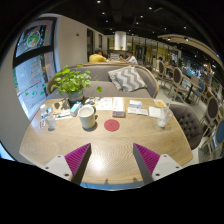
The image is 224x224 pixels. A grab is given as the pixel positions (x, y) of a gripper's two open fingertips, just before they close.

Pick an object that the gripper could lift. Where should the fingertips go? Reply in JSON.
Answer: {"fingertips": [[78, 119], [95, 116]]}

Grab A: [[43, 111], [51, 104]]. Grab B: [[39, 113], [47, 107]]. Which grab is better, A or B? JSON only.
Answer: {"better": "B", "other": "finger_hits_object"}

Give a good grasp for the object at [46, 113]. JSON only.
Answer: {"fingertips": [[39, 114], [50, 107]]}

